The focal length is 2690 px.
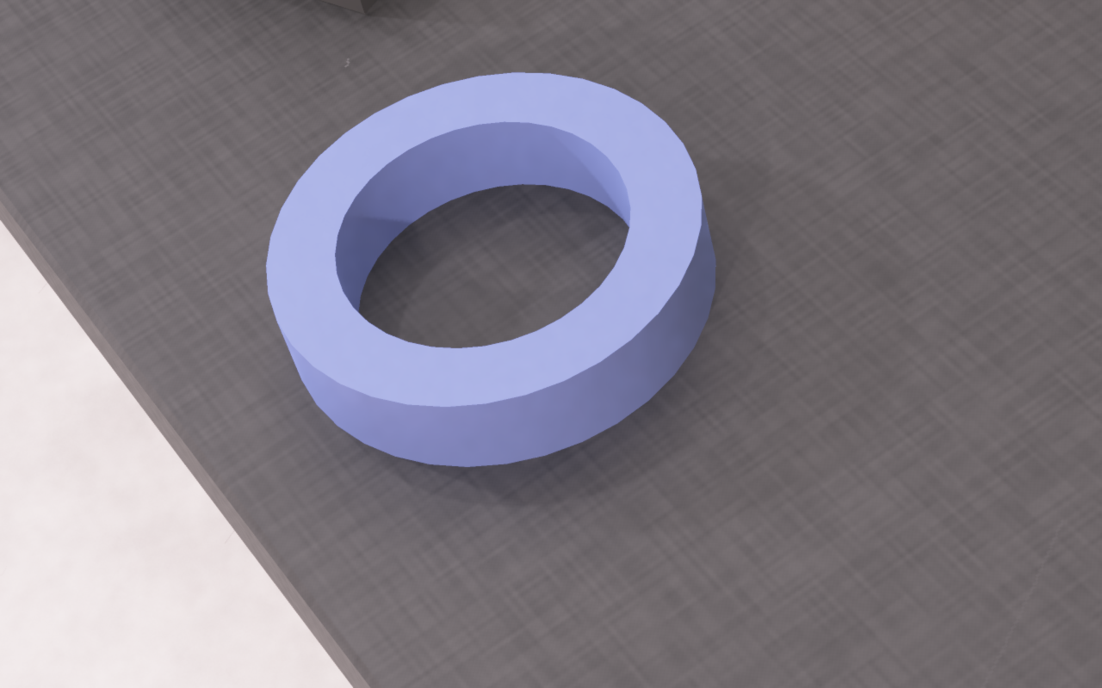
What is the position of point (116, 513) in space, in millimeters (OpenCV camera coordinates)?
(-291, 114, 1799)

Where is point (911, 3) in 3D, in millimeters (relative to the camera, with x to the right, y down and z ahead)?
(98, -93, 732)

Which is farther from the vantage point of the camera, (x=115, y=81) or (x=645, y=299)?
(x=115, y=81)

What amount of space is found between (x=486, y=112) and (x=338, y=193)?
0.147 feet

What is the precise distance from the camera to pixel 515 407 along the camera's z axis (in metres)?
0.64

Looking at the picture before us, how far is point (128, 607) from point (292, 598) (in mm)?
1106

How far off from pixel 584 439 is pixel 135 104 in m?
0.19

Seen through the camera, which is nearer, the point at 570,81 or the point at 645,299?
the point at 645,299

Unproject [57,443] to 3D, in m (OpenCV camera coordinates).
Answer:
(-0.340, 0.068, 1.849)

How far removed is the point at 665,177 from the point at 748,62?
70 millimetres

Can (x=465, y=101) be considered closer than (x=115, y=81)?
Yes

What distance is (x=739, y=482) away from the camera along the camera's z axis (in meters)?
0.64

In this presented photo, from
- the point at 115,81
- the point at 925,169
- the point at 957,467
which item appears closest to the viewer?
the point at 957,467

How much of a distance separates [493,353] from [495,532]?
1.71 inches

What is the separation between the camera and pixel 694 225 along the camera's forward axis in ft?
2.17

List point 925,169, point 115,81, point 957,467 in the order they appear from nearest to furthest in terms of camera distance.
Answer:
1. point 957,467
2. point 925,169
3. point 115,81

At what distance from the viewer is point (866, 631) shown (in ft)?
1.99

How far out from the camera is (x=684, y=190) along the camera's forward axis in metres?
0.67

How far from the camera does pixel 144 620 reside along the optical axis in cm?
173.7

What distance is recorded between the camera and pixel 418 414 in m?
0.65

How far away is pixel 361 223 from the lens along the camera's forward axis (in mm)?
698

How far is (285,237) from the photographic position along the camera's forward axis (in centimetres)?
68.7

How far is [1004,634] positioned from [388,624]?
0.14 m
